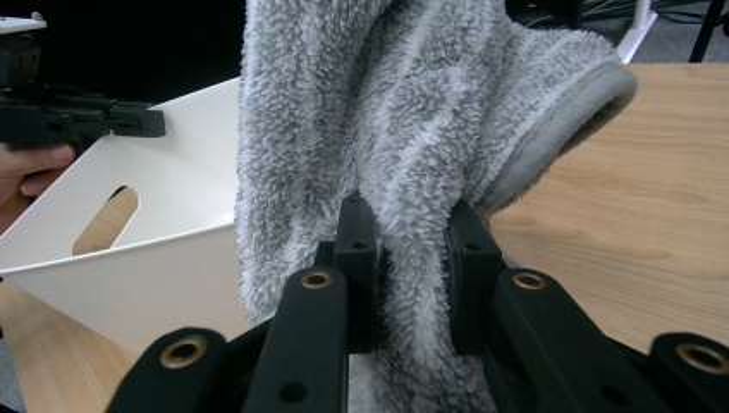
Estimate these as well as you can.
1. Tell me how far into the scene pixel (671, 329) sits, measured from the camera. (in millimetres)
I'd say 211 mm.
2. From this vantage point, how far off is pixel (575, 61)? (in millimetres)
The depth is 94 mm.
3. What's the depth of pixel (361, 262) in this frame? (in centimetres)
Approximately 7.6 cm.
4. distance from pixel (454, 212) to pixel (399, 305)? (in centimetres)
Approximately 2.6 cm.
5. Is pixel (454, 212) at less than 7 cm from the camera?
Nope
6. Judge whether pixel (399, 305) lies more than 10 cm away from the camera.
Nope
